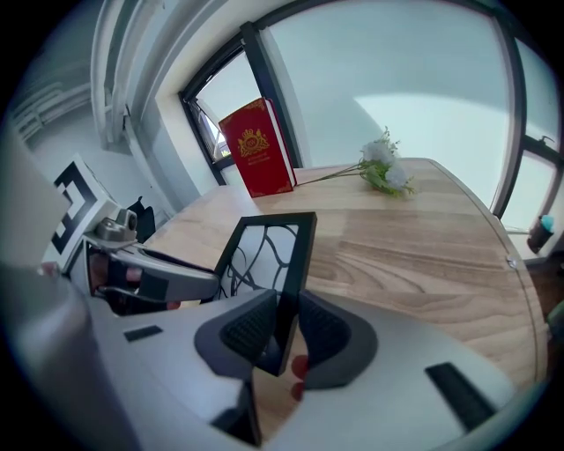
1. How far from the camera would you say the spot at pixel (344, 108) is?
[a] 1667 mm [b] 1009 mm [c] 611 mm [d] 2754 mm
[c] 611 mm
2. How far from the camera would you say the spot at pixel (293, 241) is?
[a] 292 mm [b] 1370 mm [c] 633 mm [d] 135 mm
[d] 135 mm
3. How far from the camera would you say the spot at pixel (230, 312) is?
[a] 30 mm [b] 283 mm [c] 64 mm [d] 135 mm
[c] 64 mm
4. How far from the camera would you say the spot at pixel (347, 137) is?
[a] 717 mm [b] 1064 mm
[a] 717 mm
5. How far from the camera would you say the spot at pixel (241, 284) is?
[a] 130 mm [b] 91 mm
[a] 130 mm
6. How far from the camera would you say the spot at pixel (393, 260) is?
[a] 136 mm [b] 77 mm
[a] 136 mm
